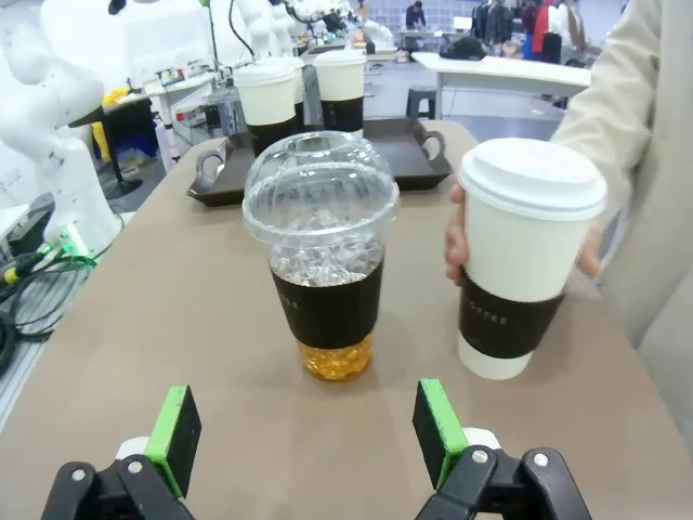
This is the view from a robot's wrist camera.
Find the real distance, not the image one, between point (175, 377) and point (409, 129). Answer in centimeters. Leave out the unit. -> 63.3
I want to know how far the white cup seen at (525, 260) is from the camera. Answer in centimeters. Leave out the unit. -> 20.8
